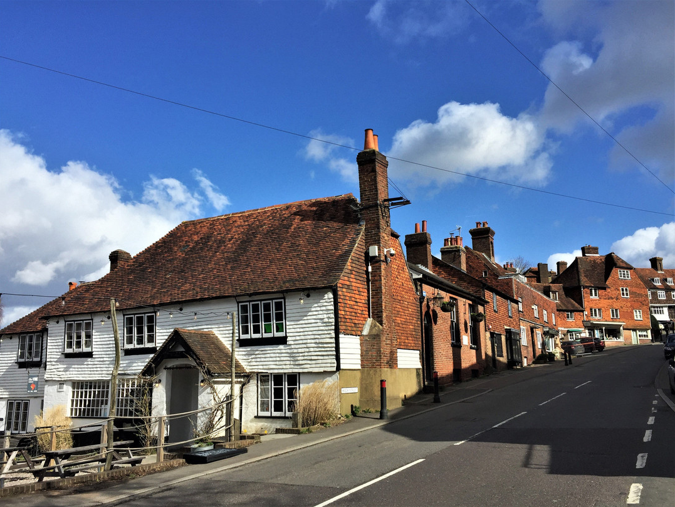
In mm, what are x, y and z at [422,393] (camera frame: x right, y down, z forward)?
(3505, 5804, 23346)

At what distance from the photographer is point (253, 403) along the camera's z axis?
19498 millimetres

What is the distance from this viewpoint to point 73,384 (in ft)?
79.6

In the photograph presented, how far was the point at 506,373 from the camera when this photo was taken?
3313 cm

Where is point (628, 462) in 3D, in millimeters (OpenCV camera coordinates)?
(5006, 3580, 9682)

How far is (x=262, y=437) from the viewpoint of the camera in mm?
16811

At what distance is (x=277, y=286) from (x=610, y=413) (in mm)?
10936

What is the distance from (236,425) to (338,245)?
754 cm

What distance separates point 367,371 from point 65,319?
14.3 metres

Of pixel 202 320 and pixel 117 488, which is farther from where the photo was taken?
pixel 202 320

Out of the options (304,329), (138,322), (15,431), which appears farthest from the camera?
(15,431)

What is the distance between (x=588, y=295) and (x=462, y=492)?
69172mm

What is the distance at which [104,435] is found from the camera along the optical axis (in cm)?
1295

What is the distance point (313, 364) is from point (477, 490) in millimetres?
10648

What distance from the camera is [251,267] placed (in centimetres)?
2159

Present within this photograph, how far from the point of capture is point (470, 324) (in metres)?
31.8

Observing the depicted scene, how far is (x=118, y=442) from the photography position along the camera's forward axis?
1404cm

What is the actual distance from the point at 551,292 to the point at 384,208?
51.3 meters

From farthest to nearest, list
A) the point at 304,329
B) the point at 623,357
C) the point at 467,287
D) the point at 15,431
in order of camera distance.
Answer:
the point at 623,357 → the point at 467,287 → the point at 15,431 → the point at 304,329

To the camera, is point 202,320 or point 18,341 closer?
point 202,320

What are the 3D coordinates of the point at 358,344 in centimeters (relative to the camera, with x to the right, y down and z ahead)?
(73, 312, 1942)

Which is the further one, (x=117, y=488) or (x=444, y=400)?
(x=444, y=400)

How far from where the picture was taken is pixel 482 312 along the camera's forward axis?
32911 mm
